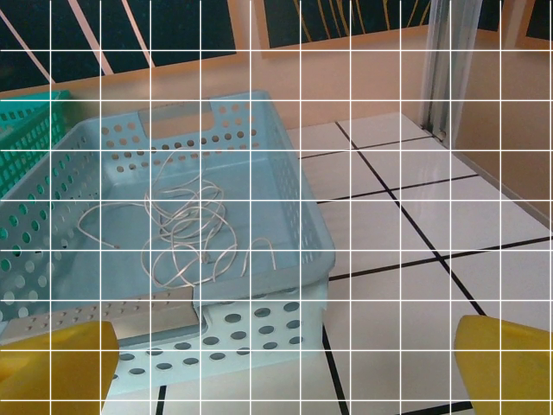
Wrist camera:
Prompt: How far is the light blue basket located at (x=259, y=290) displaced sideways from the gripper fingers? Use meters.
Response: left by 0.009 metres

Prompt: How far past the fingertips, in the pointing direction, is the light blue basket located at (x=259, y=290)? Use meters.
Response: 0.044 metres

